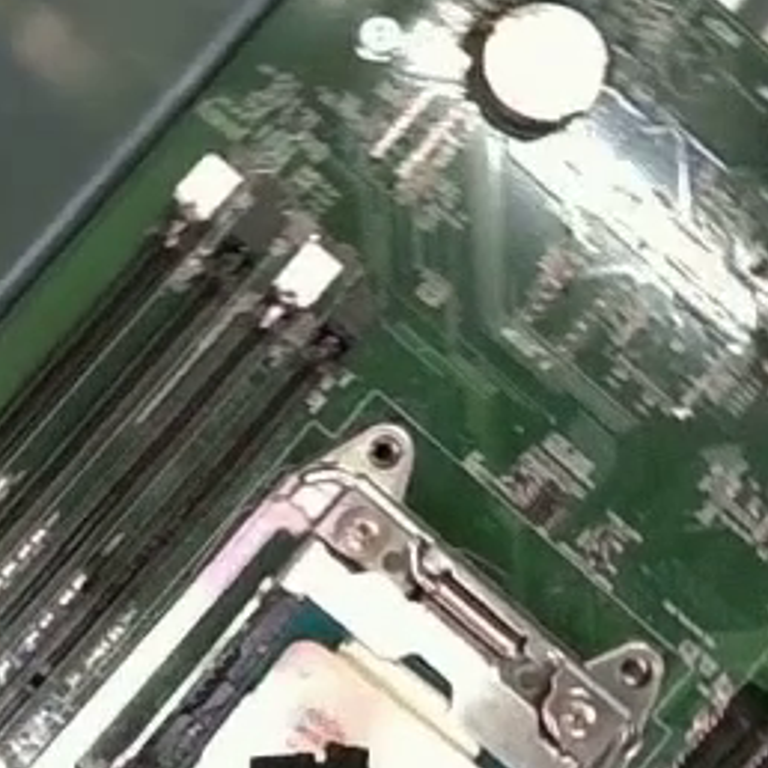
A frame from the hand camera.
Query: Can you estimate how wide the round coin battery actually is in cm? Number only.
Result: 2.3
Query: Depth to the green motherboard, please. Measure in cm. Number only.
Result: 20.0
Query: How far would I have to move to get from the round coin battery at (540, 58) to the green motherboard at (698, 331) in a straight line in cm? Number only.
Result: 5.3
